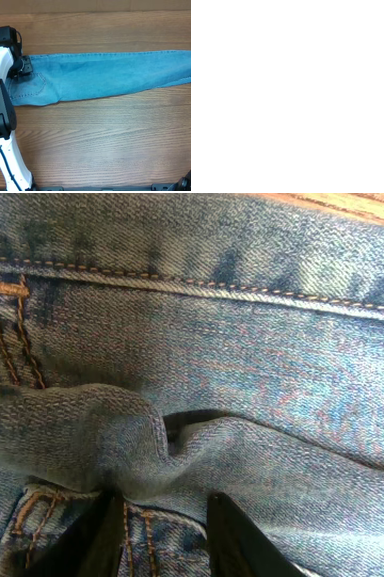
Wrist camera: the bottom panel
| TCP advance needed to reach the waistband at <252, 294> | 1.1 cm |
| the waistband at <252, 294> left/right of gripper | right |
